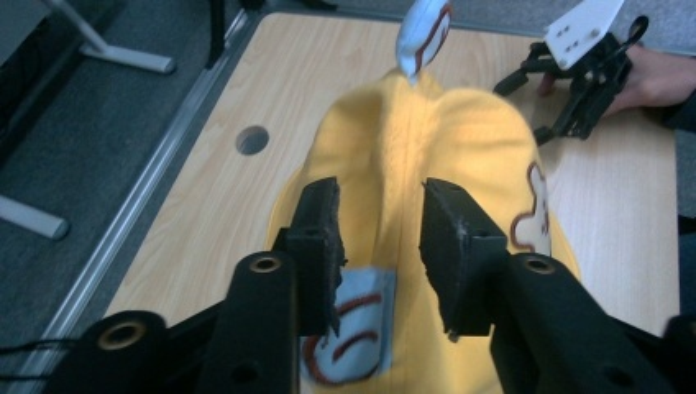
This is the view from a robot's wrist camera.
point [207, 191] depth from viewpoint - 0.483m
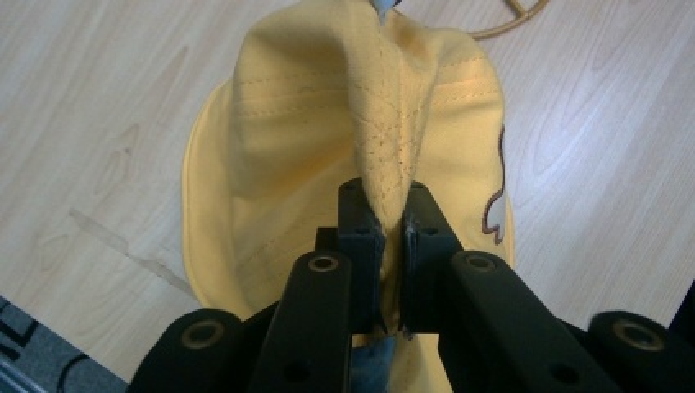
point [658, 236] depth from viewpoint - 0.242m
